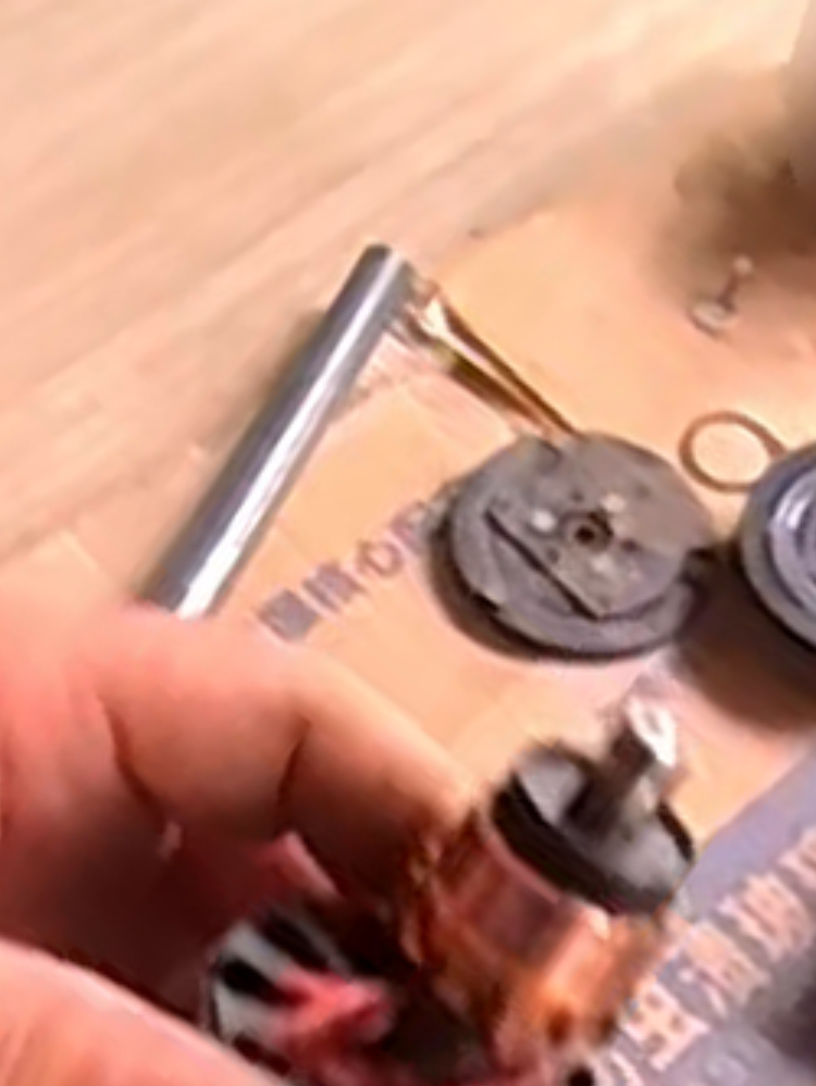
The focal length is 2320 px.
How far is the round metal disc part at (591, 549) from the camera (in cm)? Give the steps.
Endpoints: (431, 542), (718, 542)
True size ~ 11.6 cm
Size in the image = 718 - 431 = 287 px
Distance from the camera = focal length * true size / size in the image = 2320 * 11.6 / 287 = 93.8 cm
